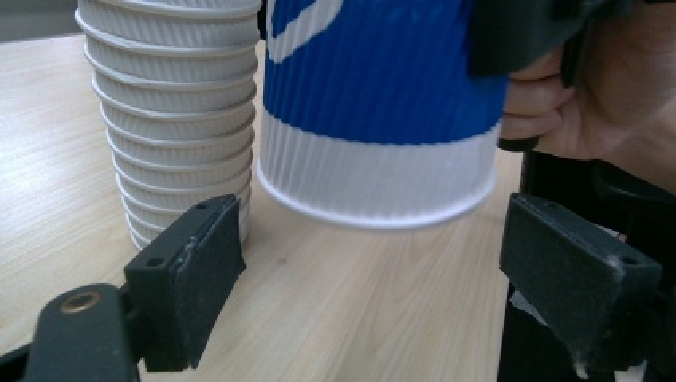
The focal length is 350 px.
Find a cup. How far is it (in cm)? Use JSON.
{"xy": [378, 137], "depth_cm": 8.6}
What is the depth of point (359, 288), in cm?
23.4
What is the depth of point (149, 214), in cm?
19.3
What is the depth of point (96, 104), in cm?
34.5
